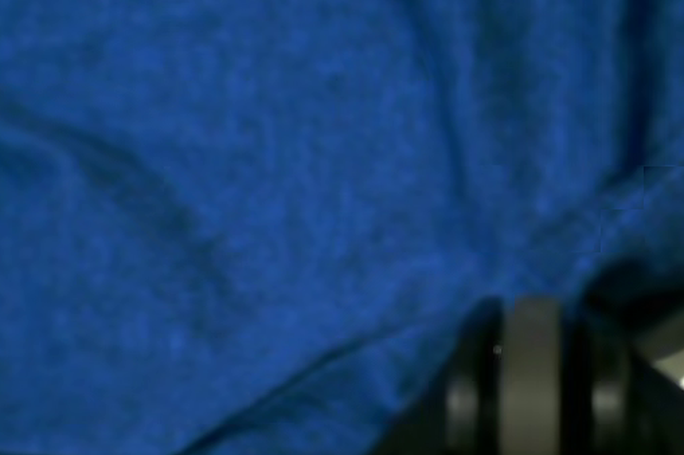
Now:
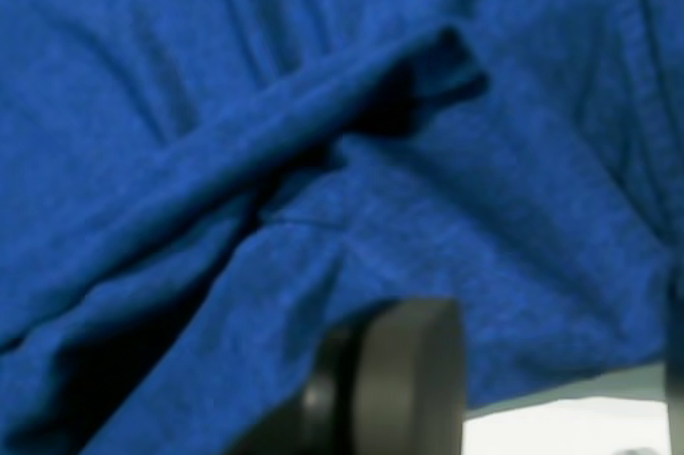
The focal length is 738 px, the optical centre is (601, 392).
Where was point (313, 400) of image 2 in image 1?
on the gripper
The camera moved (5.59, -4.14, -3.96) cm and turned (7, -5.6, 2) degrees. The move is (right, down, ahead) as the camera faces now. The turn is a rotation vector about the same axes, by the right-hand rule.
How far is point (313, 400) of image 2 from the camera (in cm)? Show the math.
Match in image 1: it moves with the camera, so can't triangulate
Estimated depth ≈ 8.4 cm
